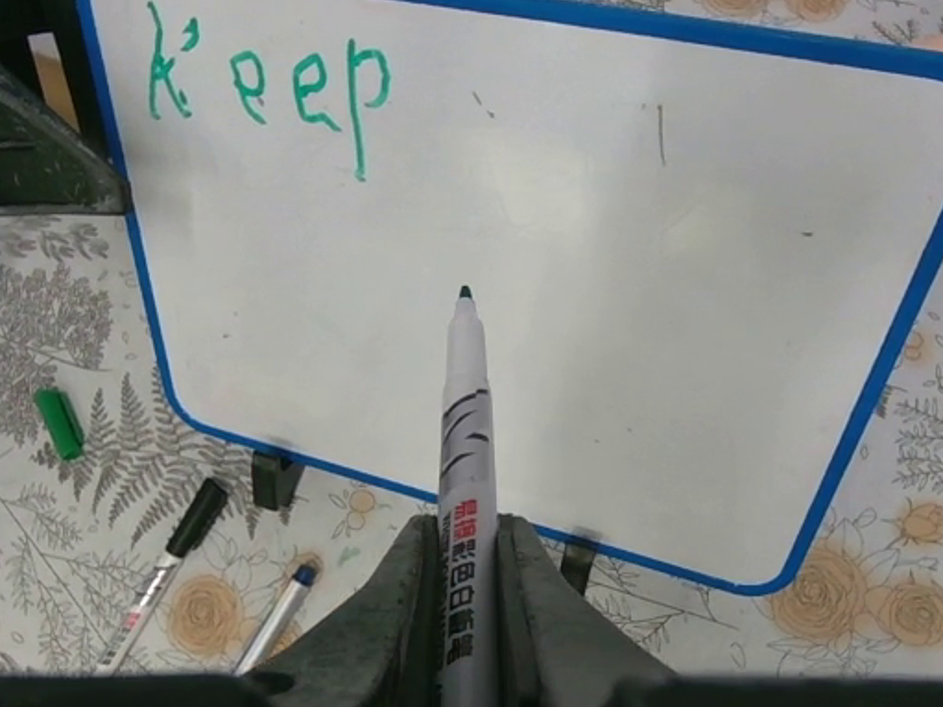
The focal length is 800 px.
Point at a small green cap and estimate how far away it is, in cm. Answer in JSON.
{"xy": [58, 423], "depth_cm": 42.6}
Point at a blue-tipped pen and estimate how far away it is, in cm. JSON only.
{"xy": [277, 613], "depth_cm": 38.4}
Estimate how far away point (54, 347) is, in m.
0.447
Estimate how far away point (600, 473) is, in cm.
32.4
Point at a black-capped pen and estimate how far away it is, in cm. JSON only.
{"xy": [176, 551], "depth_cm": 39.8}
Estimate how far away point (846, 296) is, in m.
0.246
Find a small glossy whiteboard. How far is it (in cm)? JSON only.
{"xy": [680, 298], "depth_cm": 26.6}
